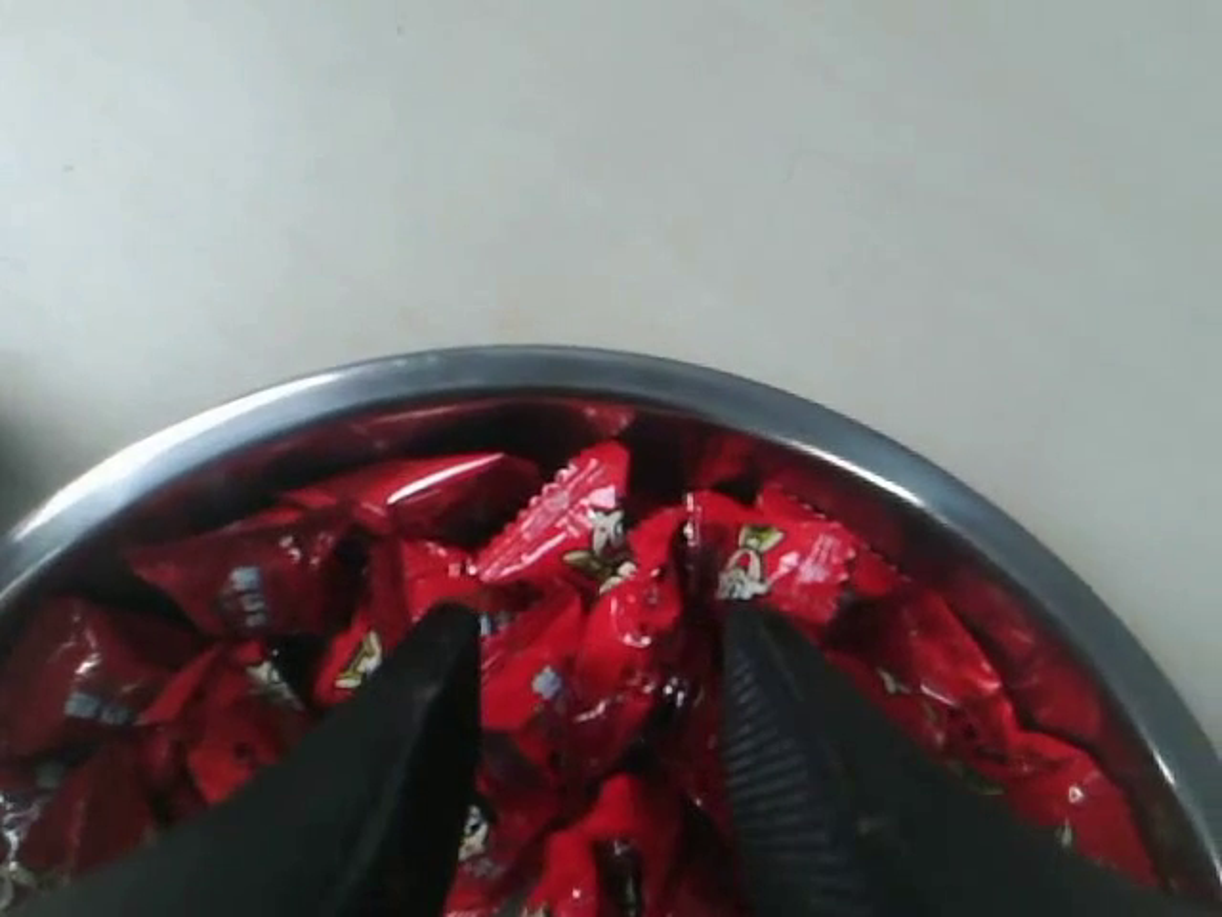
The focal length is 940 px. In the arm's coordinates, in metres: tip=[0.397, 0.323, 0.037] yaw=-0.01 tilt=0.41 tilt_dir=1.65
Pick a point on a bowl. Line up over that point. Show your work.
Bowl: at (575, 365)
Going straight down, the gripper lands at: (607, 633)
Gap right in the picture ≈ -0.005 m
Gap up in the picture ≈ 0.041 m
Picture right, in the arm's axes = (cos(yaw), sin(yaw)) = (cos(-0.01), sin(-0.01)) = (1.000, -0.010)
Picture up, in the arm's axes = (-sin(yaw), cos(yaw)) = (0.010, 1.000)
Move = gap right · picture right + gap up · picture up = -0.005 · (1.000, -0.010) + 0.041 · (0.010, 1.000) = (-0.005, 0.041) m
Goal = tip + move = (0.397, 0.323) + (-0.005, 0.041) = (0.392, 0.364) m
Distance to move = √((-0.005)² + 0.041²) = 0.041 m
Lined up already (within 0.02 m)? 0.041 ≥ 0.02, so no
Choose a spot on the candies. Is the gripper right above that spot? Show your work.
Candies: at (583, 554)
Going straight down, the gripper lands at: (607, 633)
Gap right in the picture ≈ -0.004 m
Gap up in the picture ≈ 0.012 m
Picture right, in the arm's axes = (cos(yaw), sin(yaw)) = (cos(-0.01), sin(-0.01)) = (1.000, -0.010)
Picture up, in the arm's axes = (-sin(yaw), cos(yaw)) = (0.010, 1.000)
Move = gap right · picture right + gap up · picture up = -0.004 · (1.000, -0.010) + 0.012 · (0.010, 1.000) = (-0.004, 0.012) m
Goal = tip + move = (0.397, 0.323) + (-0.004, 0.012) = (0.393, 0.335) m
Distance to move = √((-0.004)² + 0.012²) = 0.013 m
Lined up (within 0.02 m)? 0.013 < 0.02, so yes
